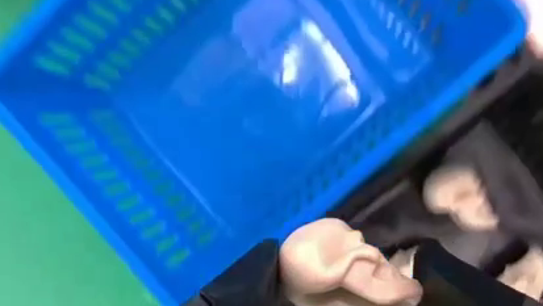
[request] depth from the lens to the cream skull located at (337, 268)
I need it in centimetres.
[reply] about 9.2 cm
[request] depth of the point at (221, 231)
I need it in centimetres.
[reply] about 19.3 cm
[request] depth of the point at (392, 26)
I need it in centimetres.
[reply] about 18.3 cm
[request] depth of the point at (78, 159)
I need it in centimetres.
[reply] about 15.5 cm
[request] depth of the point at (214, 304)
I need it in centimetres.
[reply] about 6.9 cm
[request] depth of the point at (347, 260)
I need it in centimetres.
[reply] about 9.3 cm
